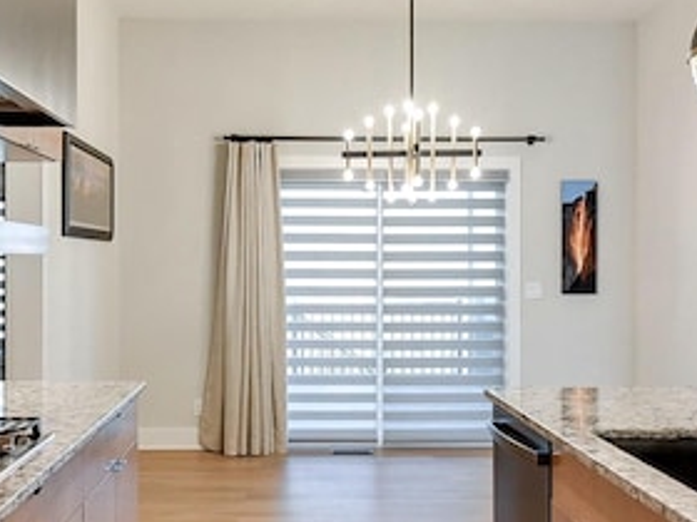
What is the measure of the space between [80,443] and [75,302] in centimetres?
318

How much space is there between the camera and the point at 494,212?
22.6 ft

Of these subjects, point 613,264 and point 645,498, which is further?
point 613,264

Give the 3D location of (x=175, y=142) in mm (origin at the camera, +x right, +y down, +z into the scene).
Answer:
(-1218, -825, 6528)

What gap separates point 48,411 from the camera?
8.65 ft

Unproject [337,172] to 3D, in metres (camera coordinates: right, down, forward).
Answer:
(-0.09, -0.62, 6.69)

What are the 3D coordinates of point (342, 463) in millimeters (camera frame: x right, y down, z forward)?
(-49, 1339, 6168)

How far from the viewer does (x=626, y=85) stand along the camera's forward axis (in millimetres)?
6853

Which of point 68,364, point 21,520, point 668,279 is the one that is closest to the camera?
point 21,520

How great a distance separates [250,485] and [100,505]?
2.99m

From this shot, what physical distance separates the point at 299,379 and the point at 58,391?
3.72 meters

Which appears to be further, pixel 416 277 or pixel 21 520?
pixel 416 277

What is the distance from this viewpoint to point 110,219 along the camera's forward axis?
20.1 ft

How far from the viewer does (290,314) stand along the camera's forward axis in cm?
668

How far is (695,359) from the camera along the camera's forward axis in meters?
5.81

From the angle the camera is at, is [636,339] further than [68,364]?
Yes

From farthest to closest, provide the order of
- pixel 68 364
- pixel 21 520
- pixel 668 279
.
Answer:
pixel 668 279 > pixel 68 364 > pixel 21 520

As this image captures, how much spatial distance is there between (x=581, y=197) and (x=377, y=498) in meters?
2.71

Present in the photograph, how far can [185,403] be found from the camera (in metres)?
6.52

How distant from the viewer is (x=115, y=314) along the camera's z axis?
6.37 meters

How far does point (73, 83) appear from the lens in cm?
271

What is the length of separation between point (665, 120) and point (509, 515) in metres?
4.05

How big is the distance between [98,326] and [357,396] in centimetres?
196
